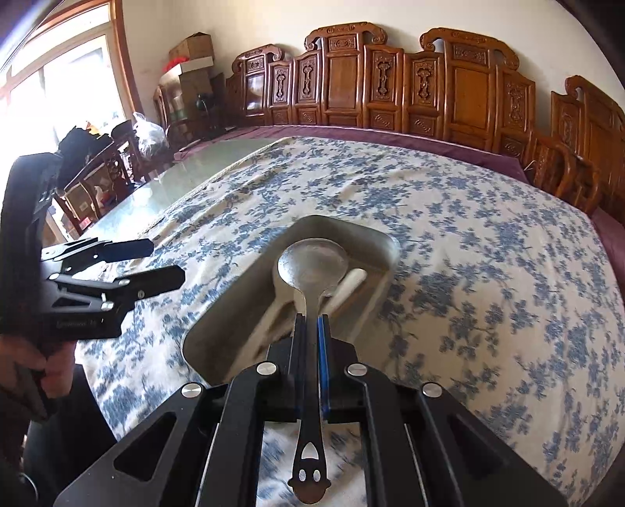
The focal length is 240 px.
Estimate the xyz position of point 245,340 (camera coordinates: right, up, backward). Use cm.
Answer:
(-6.7, -7.9, -23.1)

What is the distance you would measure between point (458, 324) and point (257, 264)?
0.712 ft

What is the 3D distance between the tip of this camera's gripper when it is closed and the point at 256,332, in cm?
10.0

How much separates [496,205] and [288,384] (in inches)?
18.75

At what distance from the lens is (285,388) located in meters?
0.07

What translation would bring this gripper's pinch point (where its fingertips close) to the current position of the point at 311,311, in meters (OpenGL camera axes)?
(-0.001, 0.011, 0.000)

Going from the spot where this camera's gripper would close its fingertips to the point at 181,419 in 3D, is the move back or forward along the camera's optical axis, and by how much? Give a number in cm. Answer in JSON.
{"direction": "back", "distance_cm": 7.8}

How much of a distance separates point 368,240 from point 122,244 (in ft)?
0.83

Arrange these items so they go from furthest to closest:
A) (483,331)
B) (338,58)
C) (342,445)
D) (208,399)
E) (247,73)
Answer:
(247,73) → (338,58) → (483,331) → (342,445) → (208,399)

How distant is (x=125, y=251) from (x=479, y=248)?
0.43 m

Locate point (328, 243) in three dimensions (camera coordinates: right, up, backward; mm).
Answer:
(12, 13, -160)

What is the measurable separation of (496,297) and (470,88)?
1.15m

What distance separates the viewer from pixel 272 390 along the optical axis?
2.85 inches

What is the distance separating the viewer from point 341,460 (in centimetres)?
14.1

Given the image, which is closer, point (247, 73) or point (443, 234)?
point (443, 234)

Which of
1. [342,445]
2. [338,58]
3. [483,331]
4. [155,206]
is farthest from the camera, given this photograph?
[338,58]

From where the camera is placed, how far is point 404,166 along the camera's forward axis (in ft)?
1.58

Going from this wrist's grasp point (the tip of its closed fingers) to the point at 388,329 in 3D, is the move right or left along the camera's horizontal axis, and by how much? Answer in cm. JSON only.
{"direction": "right", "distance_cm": 7.5}

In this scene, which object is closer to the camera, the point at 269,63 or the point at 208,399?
the point at 208,399

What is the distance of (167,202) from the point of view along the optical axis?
52.0cm

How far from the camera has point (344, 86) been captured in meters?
1.09

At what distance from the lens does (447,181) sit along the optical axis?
420 mm

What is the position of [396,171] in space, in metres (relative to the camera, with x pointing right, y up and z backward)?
(0.176, 0.190, -0.452)

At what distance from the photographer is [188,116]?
1441 mm

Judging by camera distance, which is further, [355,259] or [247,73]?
[247,73]

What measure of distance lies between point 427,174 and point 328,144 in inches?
12.50

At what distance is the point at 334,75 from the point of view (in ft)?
3.54
